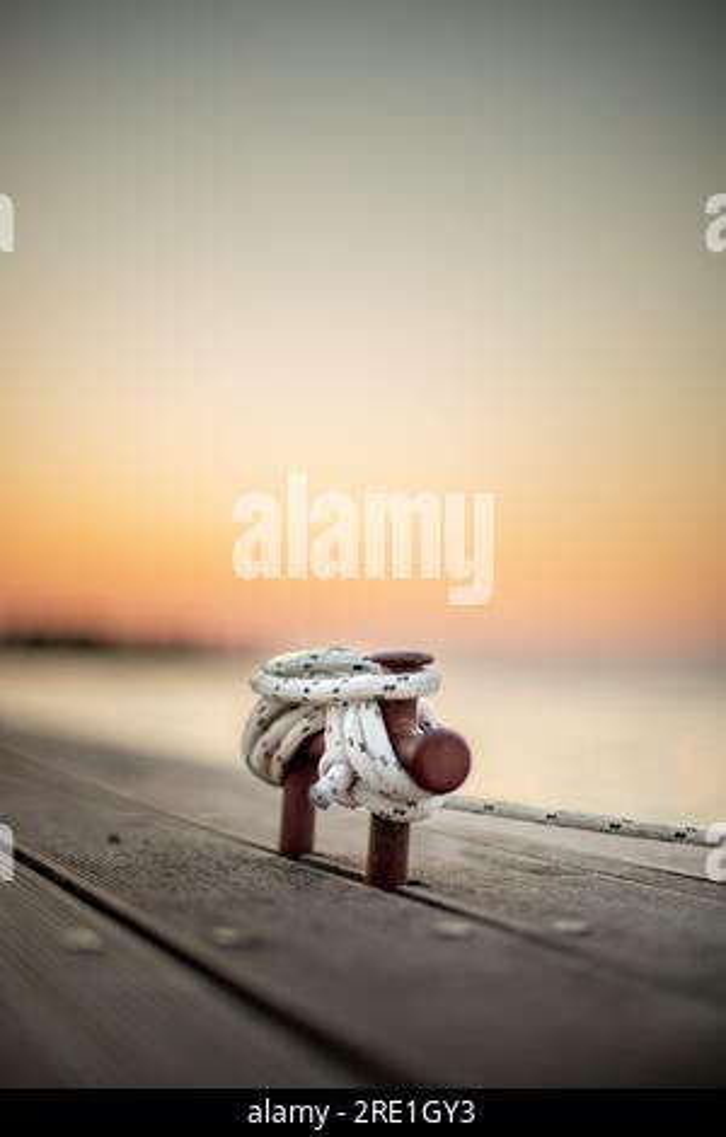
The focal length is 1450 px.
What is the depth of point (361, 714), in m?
0.881
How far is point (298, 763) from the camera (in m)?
0.973
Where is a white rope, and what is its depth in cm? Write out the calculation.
Location: (344, 729)
Endpoints: (252, 676), (441, 799)
Span in the image = sqrt((441 - 252)^2 + (799 - 676)^2) = 225 px
Physical span ≈ 14.0 cm
Depth = focal length * physical span / span in the image = 1450 * 14.0 / 225 = 90.2 cm
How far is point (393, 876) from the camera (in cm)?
85.4
